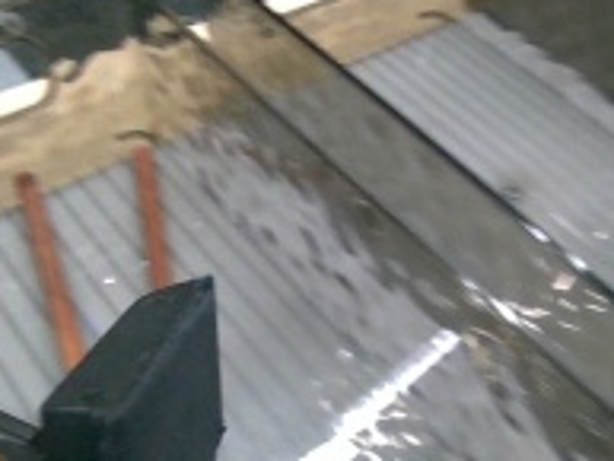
Q: What distance is the spot at pixel 307,233 from the camera at?
A: 23.8 centimeters
Q: Which one's further back, the spot at pixel 256,93 or the spot at pixel 182,259?
A: the spot at pixel 182,259
Q: Please verify whether the lens is less than 20 centimeters from the spot at pixel 577,163.
A: no
